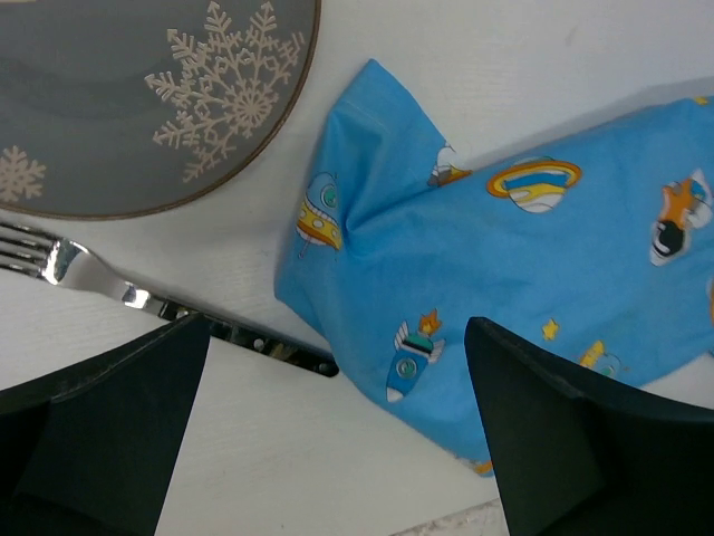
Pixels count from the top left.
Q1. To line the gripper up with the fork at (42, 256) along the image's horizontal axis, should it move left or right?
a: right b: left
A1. b

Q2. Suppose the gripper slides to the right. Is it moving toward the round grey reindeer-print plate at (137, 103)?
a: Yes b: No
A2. b

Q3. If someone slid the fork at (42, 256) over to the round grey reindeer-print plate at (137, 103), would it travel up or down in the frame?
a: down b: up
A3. b

